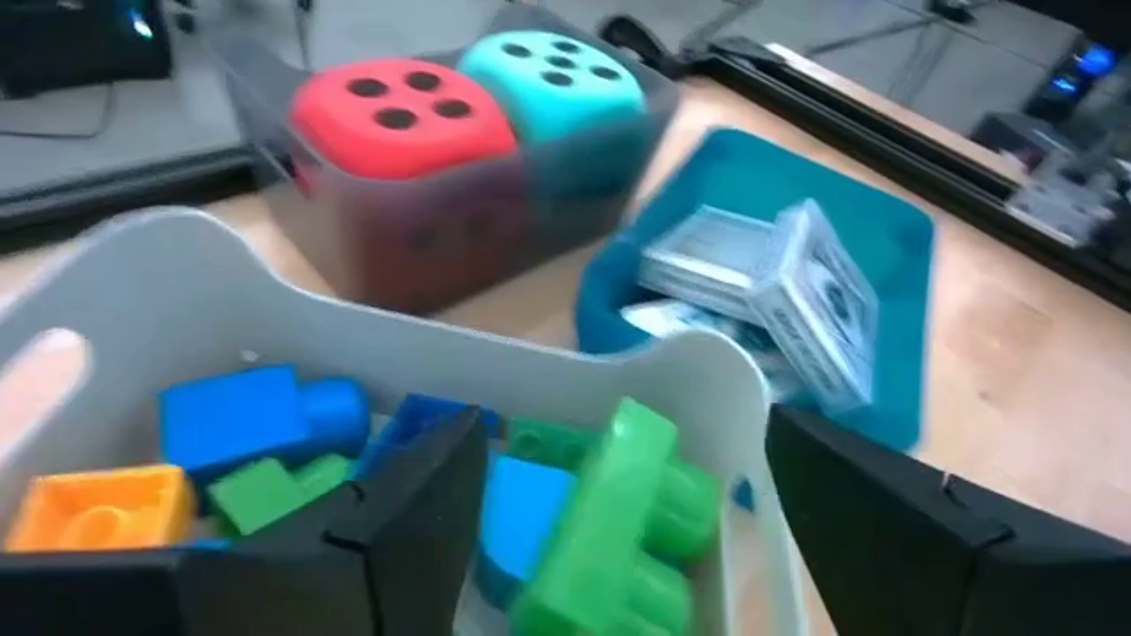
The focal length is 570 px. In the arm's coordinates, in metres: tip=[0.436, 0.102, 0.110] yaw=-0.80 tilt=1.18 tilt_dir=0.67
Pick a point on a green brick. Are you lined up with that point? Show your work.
Green brick: pixel (630, 520)
Spot straight below the gripper: (564, 538)
Gap right in the image ≈ 0.018 m
Gap up in the image ≈ 0.007 m
Image right, in the arm's axes = (cos(yaw), sin(yaw)) = (cos(-0.80), sin(-0.80)) = (0.697, -0.717)
Image up, in the arm's axes = (-sin(yaw), cos(yaw)) = (0.717, 0.697)
Move = gap right * image right + gap up * image up = 0.018 * (0.697, -0.717) + 0.007 * (0.717, 0.697) = (0.018, -0.008) m
Target = tip + move = (0.436, 0.102) + (0.018, -0.008) = (0.454, 0.094) m
Distance to move = sqrt(0.018^2 + (-0.008)^2) = 0.01970 m
Lined up (within 0.02 m)? 0.01970 < 0.02, so yes
